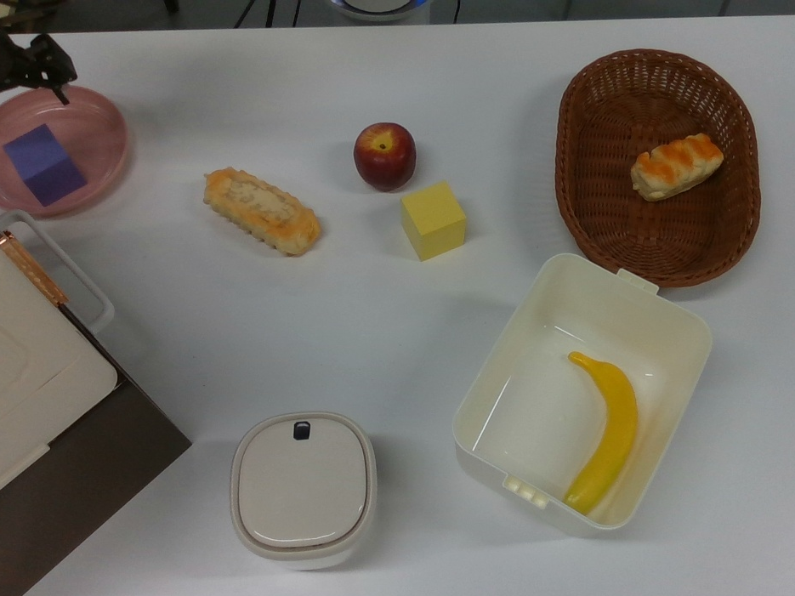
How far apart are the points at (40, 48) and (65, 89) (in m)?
0.078
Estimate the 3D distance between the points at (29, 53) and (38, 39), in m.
0.018
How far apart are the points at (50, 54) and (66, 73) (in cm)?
3.9
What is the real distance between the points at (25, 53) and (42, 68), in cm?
4.7
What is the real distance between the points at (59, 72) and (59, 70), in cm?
0.5
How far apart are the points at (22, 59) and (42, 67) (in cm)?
5.2
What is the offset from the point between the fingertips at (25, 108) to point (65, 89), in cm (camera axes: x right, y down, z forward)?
5.3, -1.8, -1.4
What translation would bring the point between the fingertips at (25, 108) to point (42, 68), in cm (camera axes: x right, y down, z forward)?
4.2, -3.3, -4.3
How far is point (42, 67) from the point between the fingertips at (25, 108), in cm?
6.9
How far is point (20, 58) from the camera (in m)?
0.791
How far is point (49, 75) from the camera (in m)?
0.848
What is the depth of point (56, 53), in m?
0.811
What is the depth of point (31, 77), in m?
0.819
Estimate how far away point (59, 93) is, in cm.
86.8
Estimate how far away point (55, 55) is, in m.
0.804
